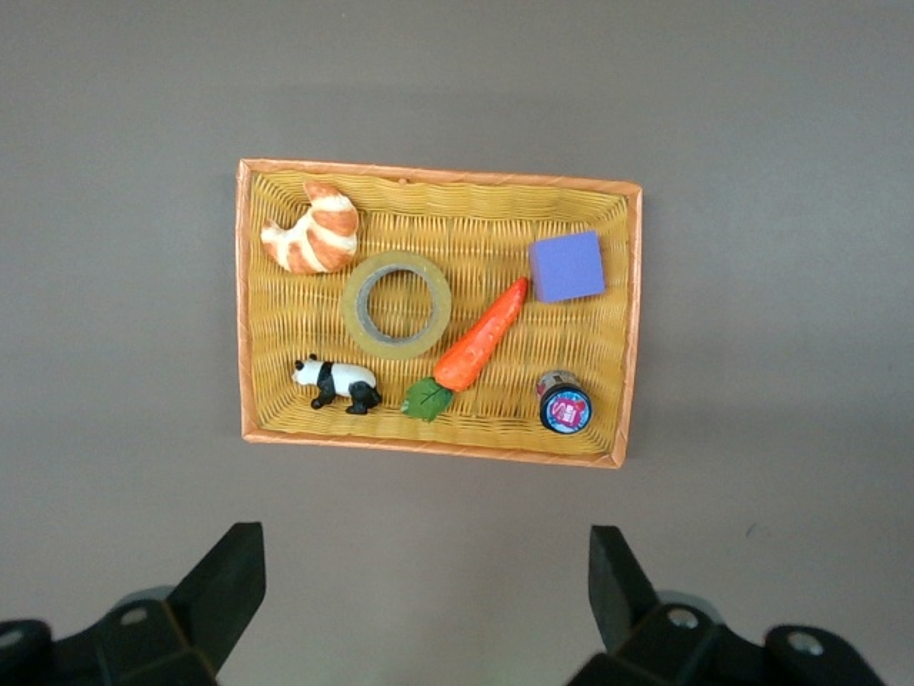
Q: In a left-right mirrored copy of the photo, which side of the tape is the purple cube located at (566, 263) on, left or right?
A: left
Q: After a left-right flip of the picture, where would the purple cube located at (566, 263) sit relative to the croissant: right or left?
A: left
